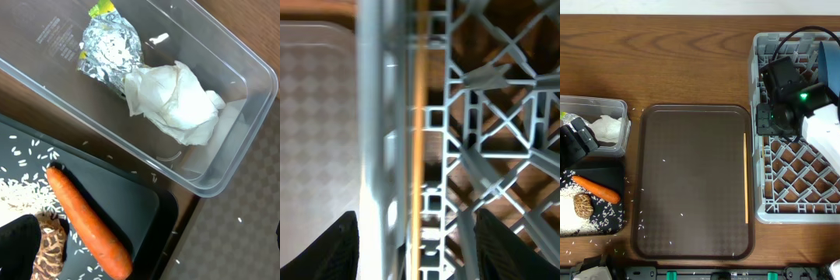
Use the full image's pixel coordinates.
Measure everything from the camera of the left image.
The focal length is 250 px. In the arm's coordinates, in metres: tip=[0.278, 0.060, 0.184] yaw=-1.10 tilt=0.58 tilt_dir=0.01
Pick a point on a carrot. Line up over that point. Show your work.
Carrot: at (85, 225)
Spot straight below the gripper: (110, 178)
Offset right in the image ≈ -0.025 m
Offset up in the image ≈ -0.045 m
Image right, in the arm's axes = (cos(yaw), sin(yaw)) = (cos(-1.10), sin(-1.10)) = (0.454, -0.891)
Image up, in the arm's axes = (-sin(yaw), cos(yaw)) = (0.891, 0.454)
Move = offset right * image right + offset up * image up = -0.025 * (0.454, -0.891) + (-0.045) * (0.891, 0.454) = (-0.051, 0.002) m
Goal = tip + move = (0.278, 0.060) + (-0.051, 0.002) = (0.227, 0.062) m
Distance to move = sqrt((-0.051)^2 + 0.002^2) = 0.051 m
Lined up before moving (within 0.02 m)? 0.051 >= 0.02, so no
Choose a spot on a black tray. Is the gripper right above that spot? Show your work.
Black tray: at (132, 190)
Spot straight below the gripper: (110, 178)
Offset right in the image ≈ 0.024 m
Offset up in the image ≈ -0.014 m
Image right, in the arm's axes = (cos(yaw), sin(yaw)) = (cos(-1.10), sin(-1.10)) = (0.454, -0.891)
Image up, in the arm's axes = (-sin(yaw), cos(yaw)) = (0.891, 0.454)
Move = offset right * image right + offset up * image up = 0.024 * (0.454, -0.891) + (-0.014) * (0.891, 0.454) = (-0.002, -0.028) m
Goal = tip + move = (0.278, 0.060) + (-0.002, -0.028) = (0.276, 0.032) m
Distance to move = sqrt((-0.002)^2 + (-0.028)^2) = 0.028 m
Lined up (within 0.02 m)? 0.028 >= 0.02, so no
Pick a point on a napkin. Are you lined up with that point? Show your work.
Napkin: at (175, 101)
Spot straight below the gripper: (110, 178)
Offset right in the image ≈ 0.061 m
Offset up in the image ≈ 0.083 m
Image right, in the arm's axes = (cos(yaw), sin(yaw)) = (cos(-1.10), sin(-1.10)) = (0.454, -0.891)
Image up, in the arm's axes = (-sin(yaw), cos(yaw)) = (0.891, 0.454)
Move = offset right * image right + offset up * image up = 0.061 * (0.454, -0.891) + 0.083 * (0.891, 0.454) = (0.102, -0.017) m
Goal = tip + move = (0.278, 0.060) + (0.102, -0.017) = (0.380, 0.043) m
Distance to move = sqrt(0.102^2 + (-0.017)^2) = 0.103 m
Lined up (within 0.02 m)? 0.103 >= 0.02, so no
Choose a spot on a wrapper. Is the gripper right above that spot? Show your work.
Wrapper: at (108, 46)
Spot straight below the gripper: (110, 178)
Offset right in the image ≈ -0.009 m
Offset up in the image ≈ 0.132 m
Image right, in the arm's axes = (cos(yaw), sin(yaw)) = (cos(-1.10), sin(-1.10)) = (0.454, -0.891)
Image up, in the arm's axes = (-sin(yaw), cos(yaw)) = (0.891, 0.454)
Move = offset right * image right + offset up * image up = -0.009 * (0.454, -0.891) + 0.132 * (0.891, 0.454) = (0.114, 0.068) m
Goal = tip + move = (0.278, 0.060) + (0.114, 0.068) = (0.392, 0.128) m
Distance to move = sqrt(0.114^2 + 0.068^2) = 0.133 m
Lined up (within 0.02 m)? 0.133 >= 0.02, so no
